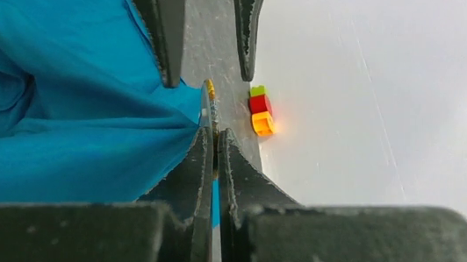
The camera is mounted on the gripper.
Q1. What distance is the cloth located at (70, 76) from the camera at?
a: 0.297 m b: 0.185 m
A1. a

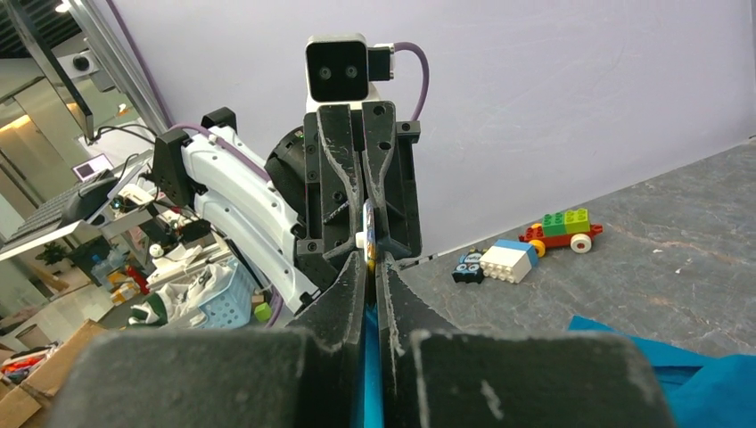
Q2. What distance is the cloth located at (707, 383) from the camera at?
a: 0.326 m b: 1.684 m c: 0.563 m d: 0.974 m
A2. a

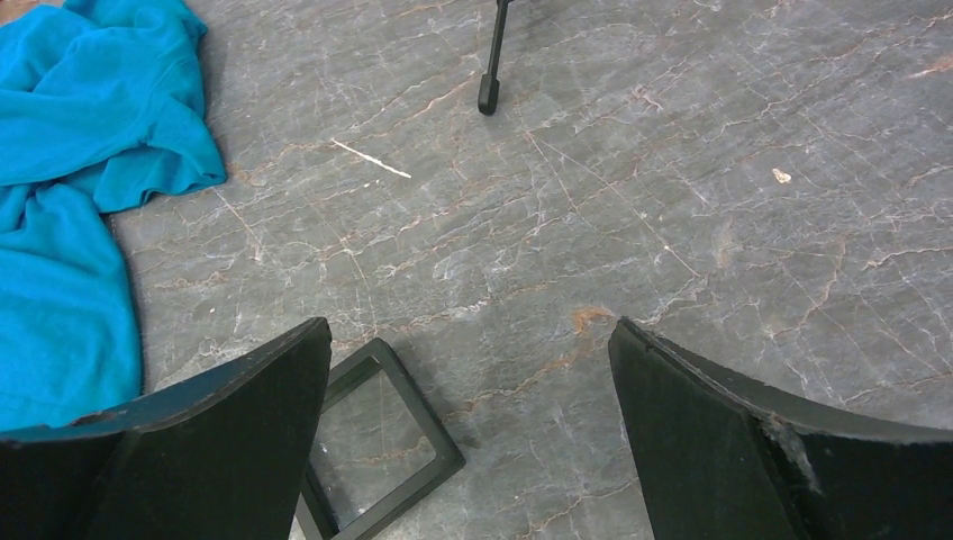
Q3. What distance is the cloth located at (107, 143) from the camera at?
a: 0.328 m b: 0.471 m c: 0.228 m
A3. a

